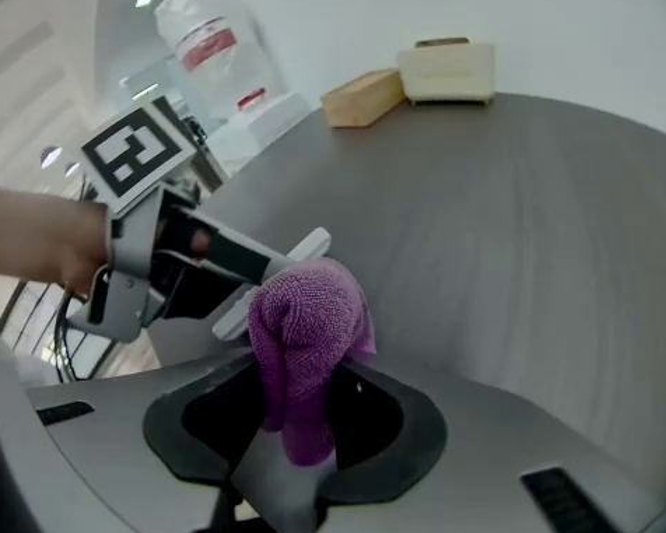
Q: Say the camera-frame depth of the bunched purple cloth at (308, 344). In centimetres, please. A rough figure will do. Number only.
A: 8
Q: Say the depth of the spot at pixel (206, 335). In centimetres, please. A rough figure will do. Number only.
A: 20
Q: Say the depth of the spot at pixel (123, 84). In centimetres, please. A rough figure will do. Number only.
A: 157
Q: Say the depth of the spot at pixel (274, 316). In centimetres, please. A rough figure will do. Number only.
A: 8
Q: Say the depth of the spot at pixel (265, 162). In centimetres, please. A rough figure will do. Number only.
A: 45
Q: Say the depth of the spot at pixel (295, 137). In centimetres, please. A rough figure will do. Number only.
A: 50
